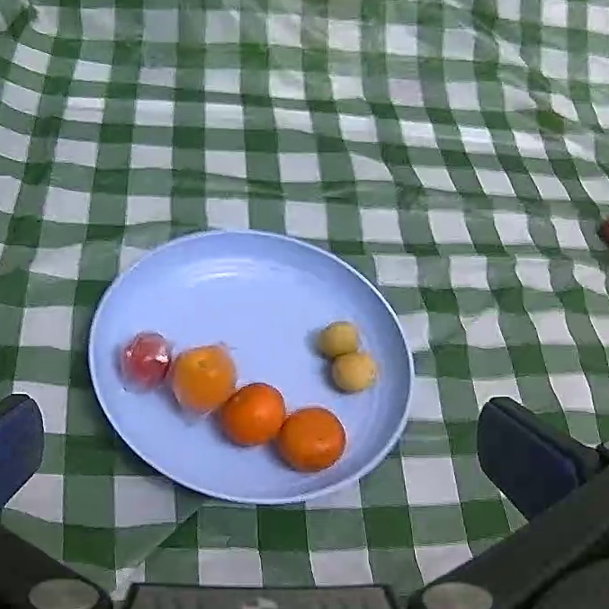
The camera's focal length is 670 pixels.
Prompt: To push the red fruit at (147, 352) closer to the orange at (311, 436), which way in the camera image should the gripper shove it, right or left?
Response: right

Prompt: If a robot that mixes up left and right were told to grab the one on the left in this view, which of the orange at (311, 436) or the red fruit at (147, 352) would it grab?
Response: the orange

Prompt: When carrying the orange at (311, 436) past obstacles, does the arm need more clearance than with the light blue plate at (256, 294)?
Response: no

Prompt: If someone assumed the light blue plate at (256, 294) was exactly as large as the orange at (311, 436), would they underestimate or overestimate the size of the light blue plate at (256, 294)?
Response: underestimate

